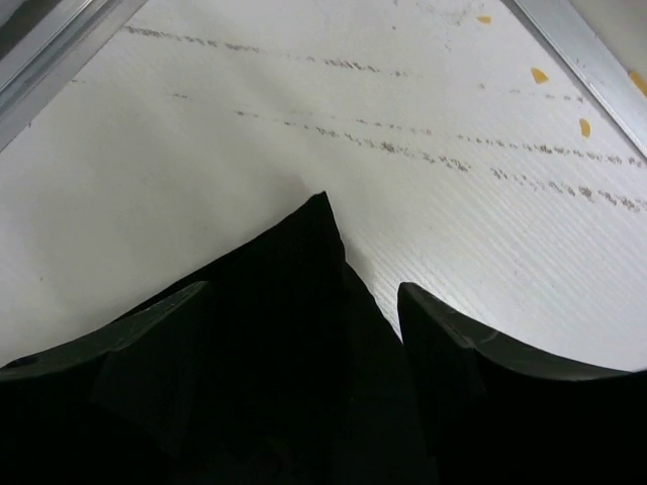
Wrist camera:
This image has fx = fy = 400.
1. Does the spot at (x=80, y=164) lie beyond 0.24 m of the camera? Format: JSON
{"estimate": false}
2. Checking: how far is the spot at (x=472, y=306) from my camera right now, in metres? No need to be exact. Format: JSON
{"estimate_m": 0.19}
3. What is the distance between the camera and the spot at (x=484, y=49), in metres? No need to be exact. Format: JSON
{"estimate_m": 0.18}
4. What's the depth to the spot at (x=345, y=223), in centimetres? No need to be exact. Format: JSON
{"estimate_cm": 18}
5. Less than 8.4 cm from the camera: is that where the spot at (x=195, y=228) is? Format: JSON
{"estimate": false}
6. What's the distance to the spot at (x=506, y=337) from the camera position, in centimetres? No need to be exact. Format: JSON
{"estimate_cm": 9}
